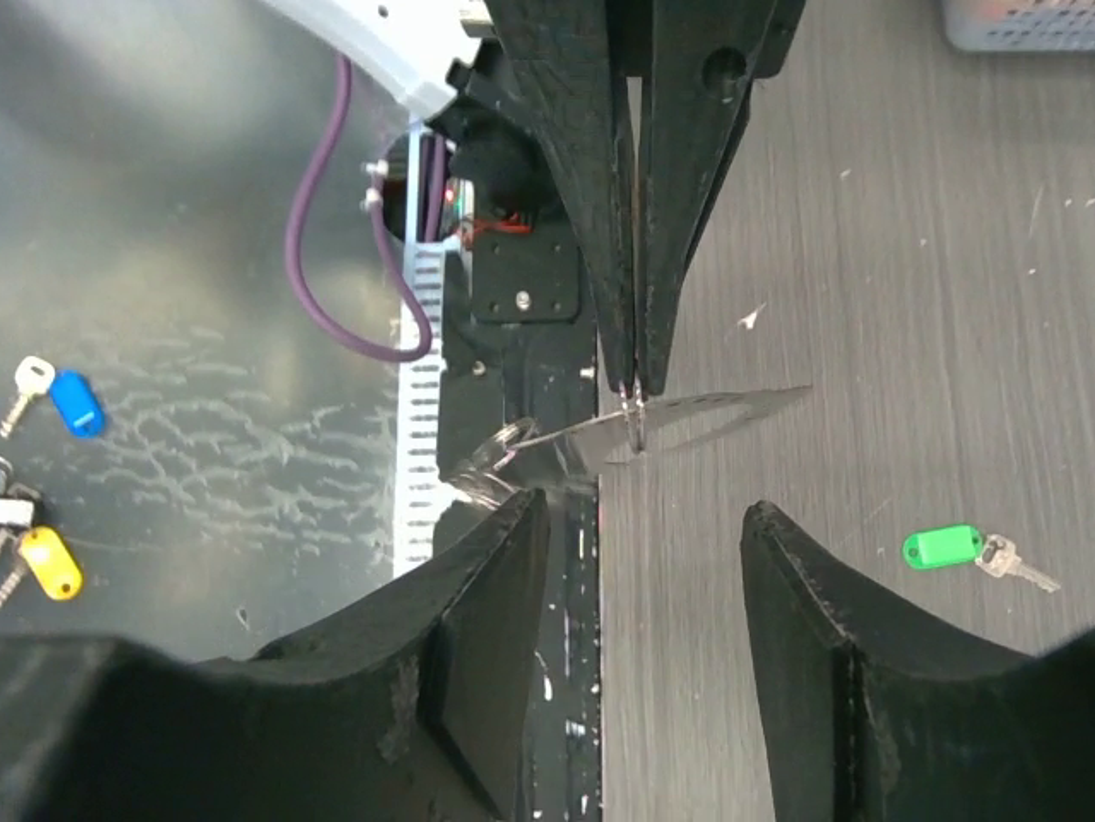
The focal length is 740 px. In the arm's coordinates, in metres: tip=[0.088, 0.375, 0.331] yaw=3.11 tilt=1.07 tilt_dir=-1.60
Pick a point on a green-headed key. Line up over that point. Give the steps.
Green-headed key: pixel (945, 547)
Going straight down, the gripper lands at: (649, 547)
Offset right in the picture ≈ 0.182 m
Offset up in the picture ≈ -0.001 m
Picture right, in the arm's axes = (cos(yaw), sin(yaw)) = (cos(3.11), sin(3.11)) = (-1.000, 0.032)
Picture up, in the arm's axes = (-sin(yaw), cos(yaw)) = (-0.032, -1.000)
Move = offset right · picture right + offset up · picture up = 0.182 · (-1.000, 0.032) + (-0.001) · (-0.032, -1.000) = (-0.182, 0.007) m
New position = tip + move = (0.088, 0.375) + (-0.182, 0.007) = (-0.094, 0.382) m
Distance to move = √((-0.182)² + 0.007²) = 0.182 m
Lined up before moving (within 0.02 m)? 0.182 ≥ 0.02, so no
